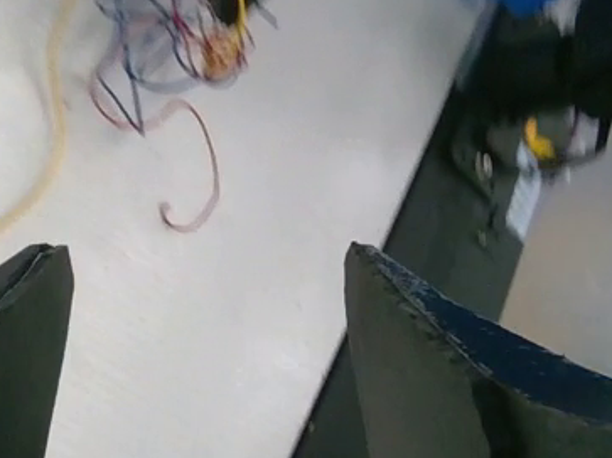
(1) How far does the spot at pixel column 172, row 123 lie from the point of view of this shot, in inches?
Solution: Close to 16.6 in.
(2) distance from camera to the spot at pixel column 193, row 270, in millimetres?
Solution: I'd estimate 427 mm.
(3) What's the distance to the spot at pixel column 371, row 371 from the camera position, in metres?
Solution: Close to 0.131 m.
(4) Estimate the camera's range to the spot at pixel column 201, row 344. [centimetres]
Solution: The depth is 42.9 cm.
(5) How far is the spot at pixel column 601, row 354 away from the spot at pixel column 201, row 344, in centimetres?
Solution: My estimate is 41.9 cm.
